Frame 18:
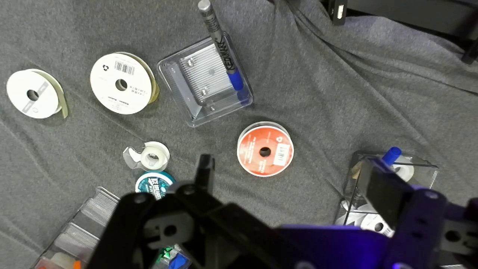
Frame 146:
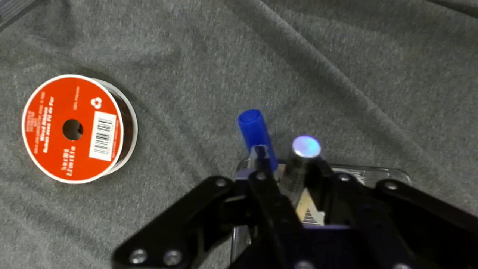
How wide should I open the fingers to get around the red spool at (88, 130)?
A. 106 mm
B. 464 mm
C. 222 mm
A.
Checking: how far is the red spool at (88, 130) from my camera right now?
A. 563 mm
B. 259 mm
B.
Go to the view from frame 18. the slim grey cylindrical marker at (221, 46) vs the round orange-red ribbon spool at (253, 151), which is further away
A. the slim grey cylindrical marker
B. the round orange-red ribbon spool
B.
